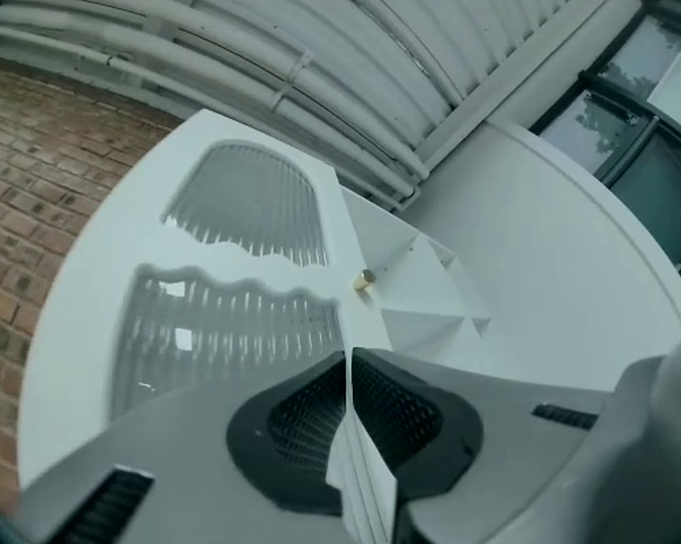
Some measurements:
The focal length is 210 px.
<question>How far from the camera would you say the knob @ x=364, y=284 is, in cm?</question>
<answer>It's 23.9 cm away.</answer>
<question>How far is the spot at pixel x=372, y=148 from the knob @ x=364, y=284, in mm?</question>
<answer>Around 1438 mm, point to point.</answer>
